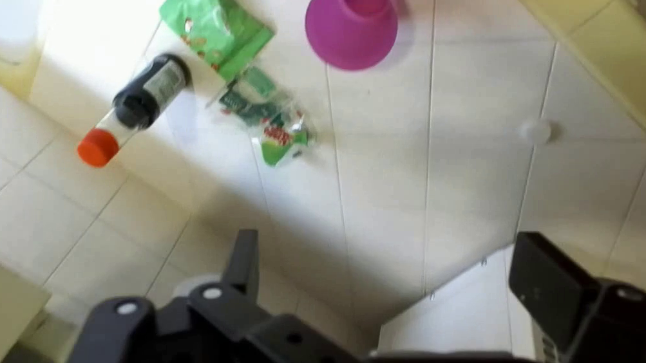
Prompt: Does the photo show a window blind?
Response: no

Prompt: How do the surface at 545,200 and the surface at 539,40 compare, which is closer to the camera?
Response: surface at 539,40

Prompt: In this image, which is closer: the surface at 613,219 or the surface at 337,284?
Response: surface at 613,219

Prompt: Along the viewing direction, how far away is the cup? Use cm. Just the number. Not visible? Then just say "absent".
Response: 40.9

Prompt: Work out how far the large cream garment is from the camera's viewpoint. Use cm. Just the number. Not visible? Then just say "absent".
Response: absent

